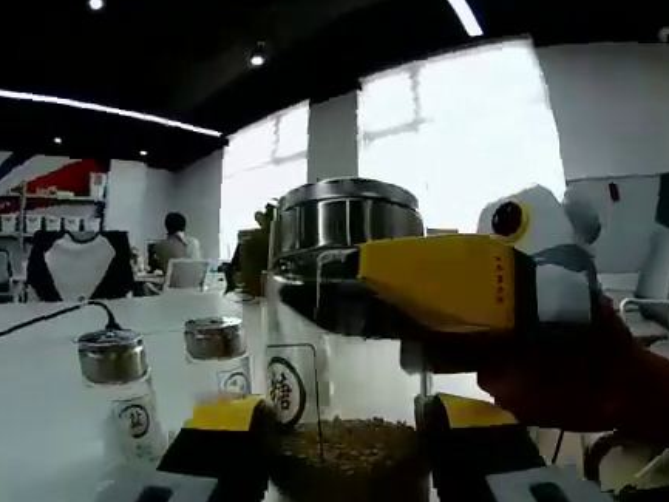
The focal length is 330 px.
straight-line distance the seasoning bottle seen at column 349, row 482 to the round label seen at column 288, row 388 (cm): 3.4
which nearer the steel lid seen at column 345, row 215 or point column 549, row 51: steel lid seen at column 345, row 215
distance between point column 489, row 172 and the steel lid seen at column 345, row 215 (cm): 242.5
point column 504, row 258 to point column 314, row 286 straight line (cm): 5.2
